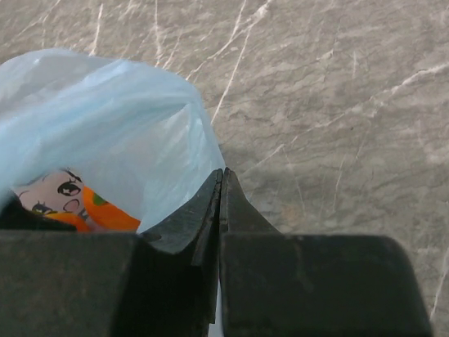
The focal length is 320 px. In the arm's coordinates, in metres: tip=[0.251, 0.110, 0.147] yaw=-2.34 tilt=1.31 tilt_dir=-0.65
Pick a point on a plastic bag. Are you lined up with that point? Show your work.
Plastic bag: at (159, 161)
Spot straight below the gripper: (300, 223)
Error right in the picture ≈ -0.058 m
Error up in the picture ≈ 0.024 m
Picture right, in the arm's axes = (cos(yaw), sin(yaw)) = (cos(-2.34), sin(-2.34)) = (-0.696, -0.718)
Picture up, in the arm's axes = (-sin(yaw), cos(yaw)) = (0.718, -0.696)
Move = error right × picture right + error up × picture up = -0.058 × (-0.696, -0.718) + 0.024 × (0.718, -0.696) = (0.058, 0.025) m
Target = tip + move = (0.251, 0.110) + (0.058, 0.025) = (0.309, 0.135) m
Distance to move = √(0.058² + 0.025²) = 0.063 m
Lined up (within 0.02 m)? 0.063 ≥ 0.02, so no
